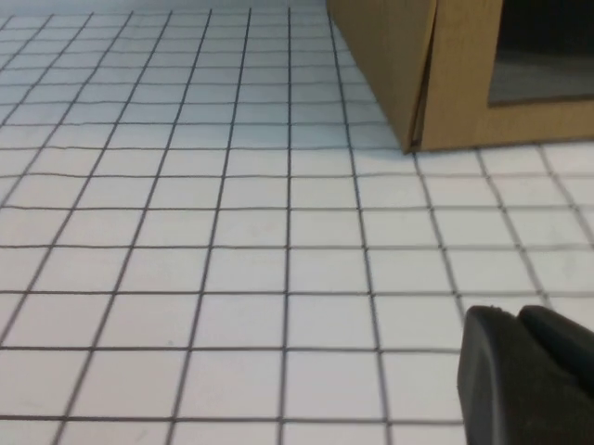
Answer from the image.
Prompt: Give the 3D distance separating point (480, 263) and point (527, 178).
Response: ~107 mm

Prompt: Say how much deeper point (353, 21) sits than point (480, 263).
Response: Estimated 239 mm.

Prompt: How far back from the lens is point (527, 178)?
Response: Close to 408 mm.

Prompt: For this image, determine the depth of point (251, 276).
Response: Maybe 324 mm.

Prompt: Tell me how far it is between point (186, 300) and point (251, 276).
Response: 40 mm or so.

Prompt: Distance of point (122, 341) from the lens?
Response: 283 mm, roughly.

Prompt: Report the point-to-point distance between point (122, 341) and point (412, 293).
Response: It's about 157 mm.

Prompt: Need depth of point (412, 293) from the camera.
Response: Approximately 316 mm.

